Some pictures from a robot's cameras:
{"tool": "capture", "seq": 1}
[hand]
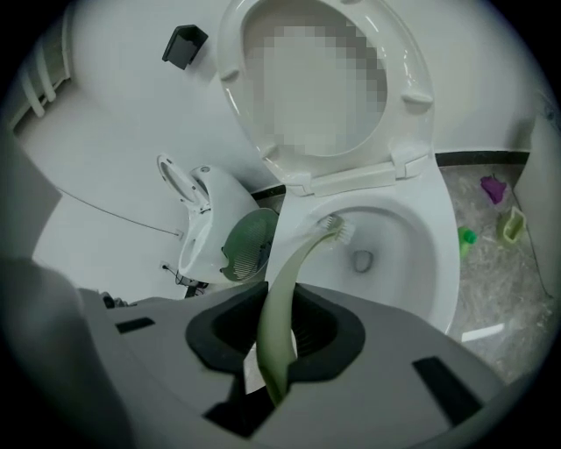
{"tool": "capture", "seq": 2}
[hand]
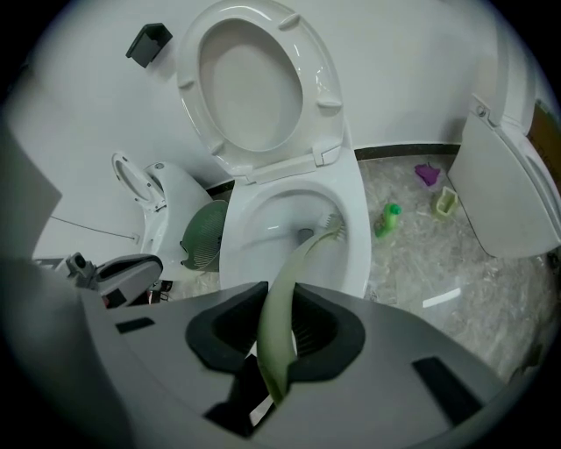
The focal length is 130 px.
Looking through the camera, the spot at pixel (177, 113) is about fifty centimetres away.
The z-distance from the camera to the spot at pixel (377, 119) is forty-nine centimetres.
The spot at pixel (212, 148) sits thirty-one centimetres from the camera.
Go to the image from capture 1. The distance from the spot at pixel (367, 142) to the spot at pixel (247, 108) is twenty-four centimetres.
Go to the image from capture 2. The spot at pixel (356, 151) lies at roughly sixty-eight centimetres from the camera.
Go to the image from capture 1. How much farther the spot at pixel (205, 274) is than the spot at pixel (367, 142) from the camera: forty-six centimetres.
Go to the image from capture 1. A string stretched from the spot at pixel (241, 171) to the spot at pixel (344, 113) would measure eighty-nine centimetres.
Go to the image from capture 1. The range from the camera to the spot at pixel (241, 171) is ninety-seven centimetres.
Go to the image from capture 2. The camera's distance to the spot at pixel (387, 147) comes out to sixty centimetres.
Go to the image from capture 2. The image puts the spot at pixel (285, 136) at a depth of thirty centimetres.
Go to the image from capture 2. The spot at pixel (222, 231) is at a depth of seventy-eight centimetres.
